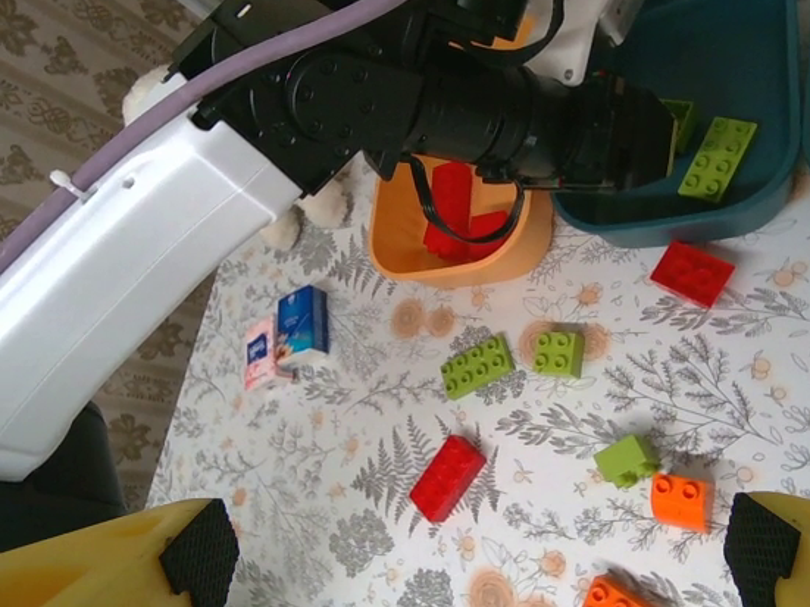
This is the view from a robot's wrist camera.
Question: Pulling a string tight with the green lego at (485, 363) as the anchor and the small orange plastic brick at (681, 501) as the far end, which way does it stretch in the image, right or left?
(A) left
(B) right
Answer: (B)

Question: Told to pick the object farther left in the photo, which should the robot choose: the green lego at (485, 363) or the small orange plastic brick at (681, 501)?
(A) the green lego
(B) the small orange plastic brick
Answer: (A)

